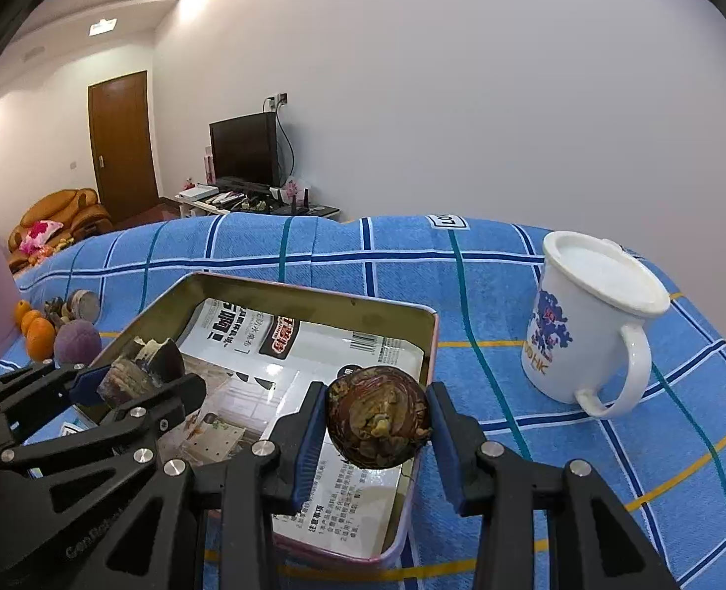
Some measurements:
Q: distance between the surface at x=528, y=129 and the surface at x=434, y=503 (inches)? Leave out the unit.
43.8
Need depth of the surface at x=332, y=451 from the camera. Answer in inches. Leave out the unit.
6.0
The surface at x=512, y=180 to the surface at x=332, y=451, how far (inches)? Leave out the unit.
43.2
